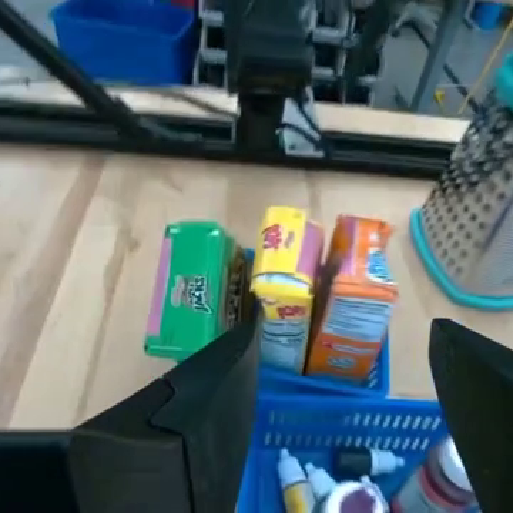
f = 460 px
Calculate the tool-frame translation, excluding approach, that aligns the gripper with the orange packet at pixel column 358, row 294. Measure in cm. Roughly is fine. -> 2 cm right, 6 cm down
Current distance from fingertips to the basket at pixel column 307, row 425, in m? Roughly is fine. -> 0.22 m
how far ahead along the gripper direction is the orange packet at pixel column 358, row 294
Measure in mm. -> 145 mm
